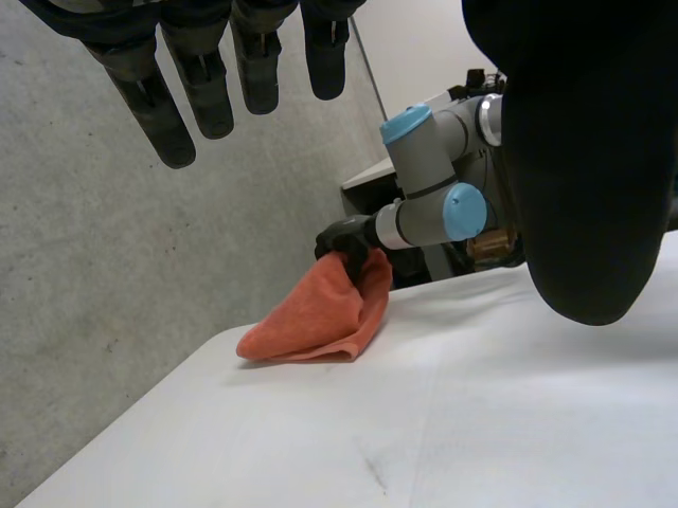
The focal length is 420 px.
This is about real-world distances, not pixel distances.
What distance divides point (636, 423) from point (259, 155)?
114.9 centimetres

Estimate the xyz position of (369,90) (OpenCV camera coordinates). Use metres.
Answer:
(0.176, -1.012, 2.508)

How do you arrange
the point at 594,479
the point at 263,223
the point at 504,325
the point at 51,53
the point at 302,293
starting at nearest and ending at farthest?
the point at 594,479 < the point at 504,325 < the point at 302,293 < the point at 51,53 < the point at 263,223

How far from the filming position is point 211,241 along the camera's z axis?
0.988 metres

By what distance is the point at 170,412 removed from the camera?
62.3 centimetres

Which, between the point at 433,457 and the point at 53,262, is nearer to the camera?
the point at 433,457

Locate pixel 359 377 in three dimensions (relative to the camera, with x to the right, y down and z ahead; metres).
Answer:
(0.024, 0.148, 0.514)

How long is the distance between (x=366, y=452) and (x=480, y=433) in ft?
0.343

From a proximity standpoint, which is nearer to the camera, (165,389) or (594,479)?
(594,479)

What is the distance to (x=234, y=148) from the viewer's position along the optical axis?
1.157 m

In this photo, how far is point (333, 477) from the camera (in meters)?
0.367

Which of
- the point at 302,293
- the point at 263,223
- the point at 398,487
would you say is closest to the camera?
the point at 398,487

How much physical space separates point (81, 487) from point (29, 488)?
0.105 metres

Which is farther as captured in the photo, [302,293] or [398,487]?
[302,293]

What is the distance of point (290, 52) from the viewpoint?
1632 mm

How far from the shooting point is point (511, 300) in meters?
0.552

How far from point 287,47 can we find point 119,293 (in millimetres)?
1259

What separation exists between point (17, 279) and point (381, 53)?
2.365 meters

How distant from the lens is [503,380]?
1.326ft

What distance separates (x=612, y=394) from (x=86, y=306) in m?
0.733

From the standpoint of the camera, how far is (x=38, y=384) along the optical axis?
0.596m

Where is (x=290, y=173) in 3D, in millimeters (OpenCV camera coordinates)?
(-167, -287, 1408)

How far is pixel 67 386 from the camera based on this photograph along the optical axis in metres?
0.629
